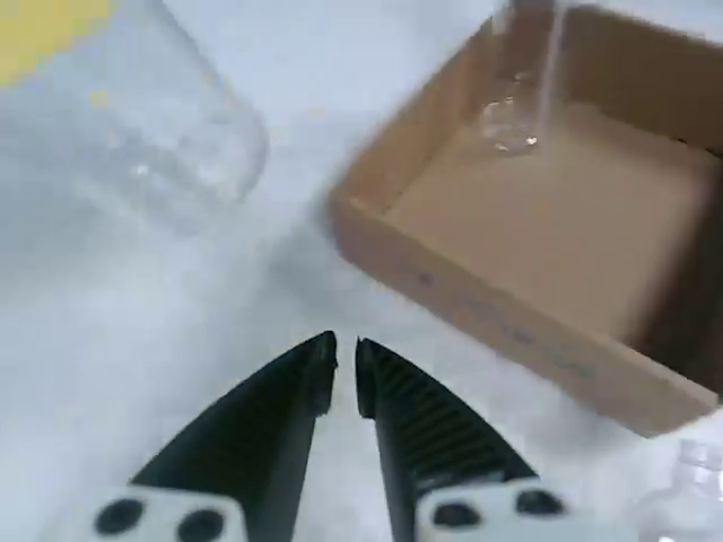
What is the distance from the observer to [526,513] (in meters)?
0.076

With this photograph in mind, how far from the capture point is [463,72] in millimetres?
267

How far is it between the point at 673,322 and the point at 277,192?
202 millimetres

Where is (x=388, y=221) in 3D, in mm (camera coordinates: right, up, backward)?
(6, 20, -204)

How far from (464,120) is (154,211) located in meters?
0.181

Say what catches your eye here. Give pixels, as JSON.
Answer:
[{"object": "clear uncapped bottle", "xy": [689, 480]}]

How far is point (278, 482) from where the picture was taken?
0.088 meters

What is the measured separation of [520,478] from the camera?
3.29 inches

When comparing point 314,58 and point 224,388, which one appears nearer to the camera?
point 224,388

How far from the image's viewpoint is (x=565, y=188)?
0.262 m

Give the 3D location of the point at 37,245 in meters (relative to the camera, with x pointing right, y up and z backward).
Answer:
(-0.180, 0.014, -0.274)

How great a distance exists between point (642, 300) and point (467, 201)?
3.72 inches

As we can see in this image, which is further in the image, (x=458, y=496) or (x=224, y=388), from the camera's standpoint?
(x=224, y=388)

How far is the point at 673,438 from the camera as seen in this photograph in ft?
0.661

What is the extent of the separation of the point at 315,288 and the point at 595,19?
0.198 metres

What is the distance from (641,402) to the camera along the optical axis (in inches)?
7.34

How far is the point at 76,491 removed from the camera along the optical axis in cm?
21.3
